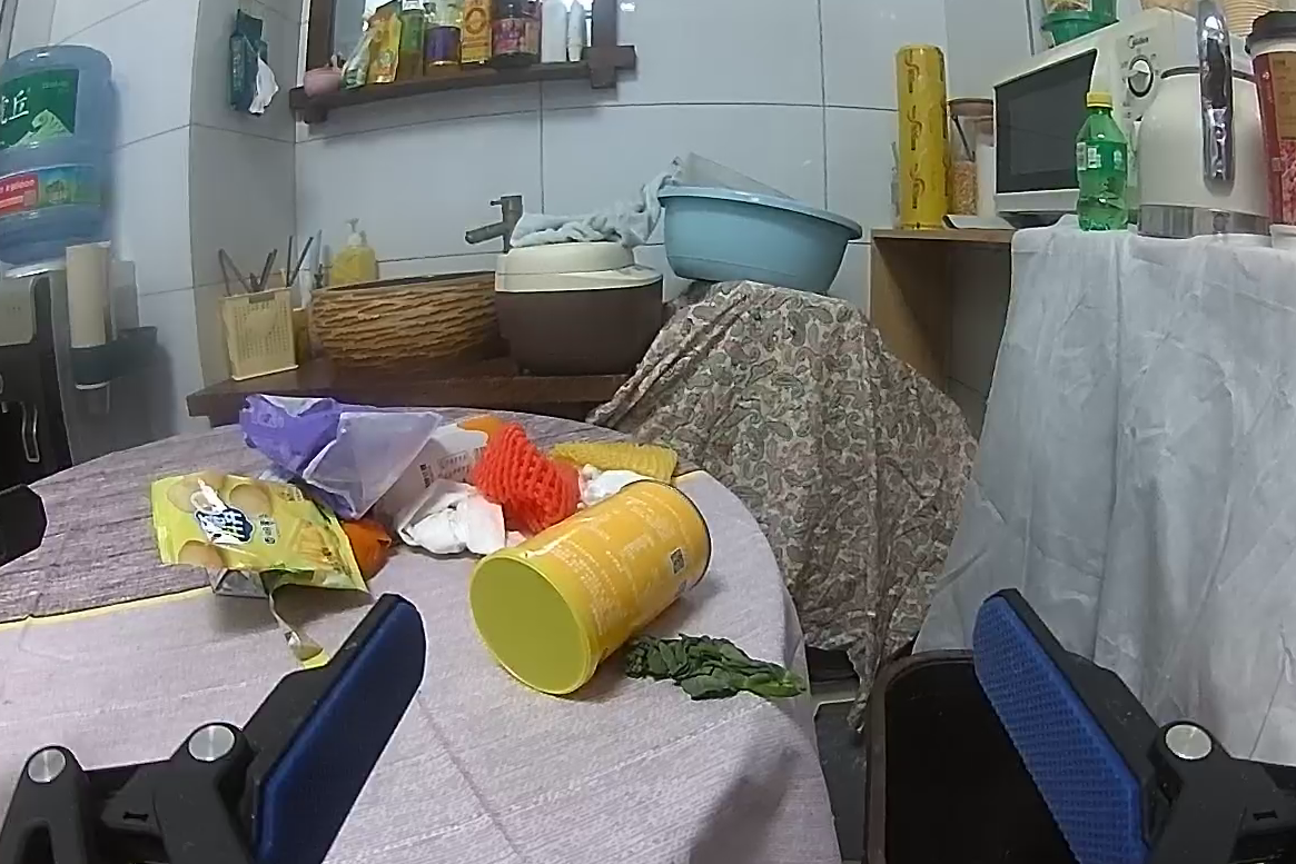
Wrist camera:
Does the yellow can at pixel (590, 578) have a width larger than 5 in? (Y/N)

N

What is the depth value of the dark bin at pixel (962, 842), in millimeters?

Its depth is about 575 mm.

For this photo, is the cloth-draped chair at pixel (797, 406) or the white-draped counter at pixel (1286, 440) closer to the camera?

The white-draped counter is nearer the lens.

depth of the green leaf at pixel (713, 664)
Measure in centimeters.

29.6 cm from the camera.

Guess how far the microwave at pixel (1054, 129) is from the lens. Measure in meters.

The camera is 0.805 m from the microwave at pixel (1054, 129).

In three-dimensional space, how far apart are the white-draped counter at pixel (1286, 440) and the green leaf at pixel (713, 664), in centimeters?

approx 40.1 cm

